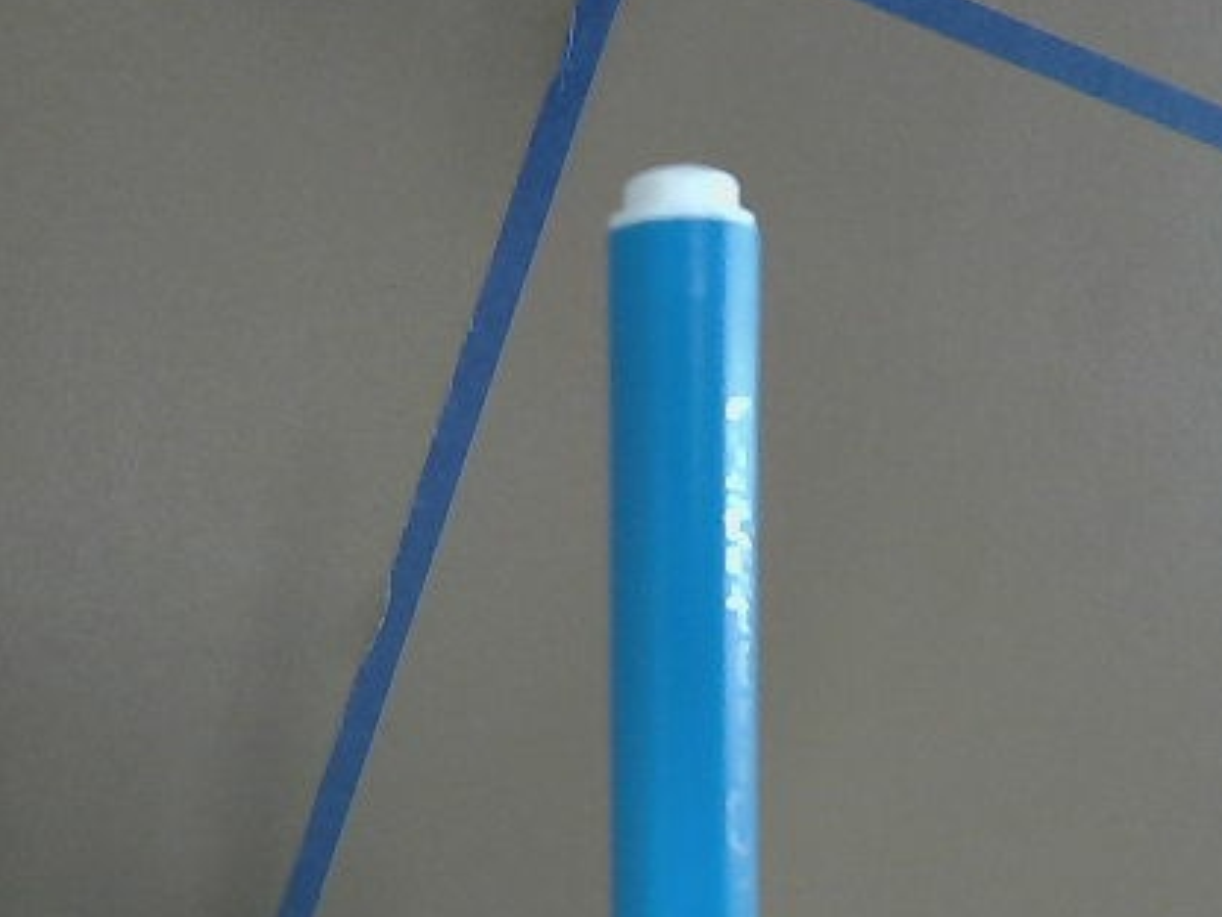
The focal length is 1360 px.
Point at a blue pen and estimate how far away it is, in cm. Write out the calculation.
Position in the image: (682, 242)
Edges: (612, 684), (753, 684)
Apparent size = 753 − 612 = 141 px
Real size ≈ 1.4 cm
Depth = focal length × real size / apparent size = 1360 × 1.4 / 141 = 13.5 cm
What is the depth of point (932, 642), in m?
0.42
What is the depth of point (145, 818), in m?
0.38
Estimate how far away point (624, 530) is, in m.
0.13
